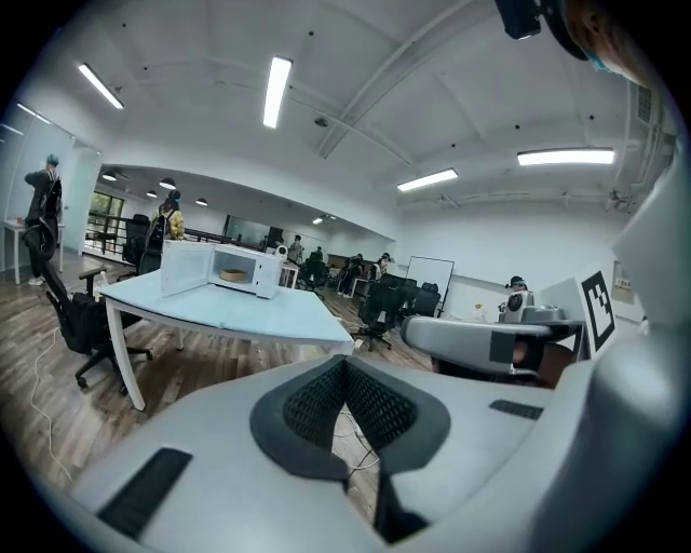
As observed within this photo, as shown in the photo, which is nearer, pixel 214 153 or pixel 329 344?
pixel 329 344

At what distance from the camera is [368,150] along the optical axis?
9.242 ft

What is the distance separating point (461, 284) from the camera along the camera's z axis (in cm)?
292.7

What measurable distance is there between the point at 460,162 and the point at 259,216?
6.70 meters

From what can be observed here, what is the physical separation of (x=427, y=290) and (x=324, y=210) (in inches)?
111.94

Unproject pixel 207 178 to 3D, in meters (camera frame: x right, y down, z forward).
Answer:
(-2.854, -2.030, 2.481)

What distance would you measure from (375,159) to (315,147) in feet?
4.59

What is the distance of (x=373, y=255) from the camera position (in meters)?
5.33

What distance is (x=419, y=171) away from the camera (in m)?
2.75

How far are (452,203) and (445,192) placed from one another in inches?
11.56

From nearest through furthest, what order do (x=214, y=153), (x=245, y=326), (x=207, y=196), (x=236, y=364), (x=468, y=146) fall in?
(x=245, y=326)
(x=236, y=364)
(x=468, y=146)
(x=214, y=153)
(x=207, y=196)

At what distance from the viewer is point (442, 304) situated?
3.08 meters

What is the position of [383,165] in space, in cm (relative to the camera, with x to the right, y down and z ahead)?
(85.3, -246.5, 317.6)

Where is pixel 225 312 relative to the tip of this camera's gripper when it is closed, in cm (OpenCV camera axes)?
(-54.4, 10.9, 51.3)

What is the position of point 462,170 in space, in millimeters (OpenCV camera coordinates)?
(2109, -1918, 2256)

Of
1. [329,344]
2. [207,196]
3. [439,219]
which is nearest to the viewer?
[329,344]

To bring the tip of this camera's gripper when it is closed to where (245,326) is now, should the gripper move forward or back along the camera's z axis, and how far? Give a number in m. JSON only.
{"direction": "forward", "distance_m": 0.478}

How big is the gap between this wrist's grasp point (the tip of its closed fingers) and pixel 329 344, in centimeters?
66.8

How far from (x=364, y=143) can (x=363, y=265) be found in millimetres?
3537

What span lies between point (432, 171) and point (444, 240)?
1.55m

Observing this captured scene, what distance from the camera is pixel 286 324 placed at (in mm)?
725

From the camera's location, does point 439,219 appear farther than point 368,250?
No

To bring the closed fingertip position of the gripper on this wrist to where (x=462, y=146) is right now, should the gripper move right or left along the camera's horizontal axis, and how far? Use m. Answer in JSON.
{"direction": "right", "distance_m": 1.899}

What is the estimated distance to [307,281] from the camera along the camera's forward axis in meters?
3.89

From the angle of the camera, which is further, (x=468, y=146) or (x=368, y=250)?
(x=368, y=250)

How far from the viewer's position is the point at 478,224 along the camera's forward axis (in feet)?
8.96

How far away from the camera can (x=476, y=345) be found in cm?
8.0
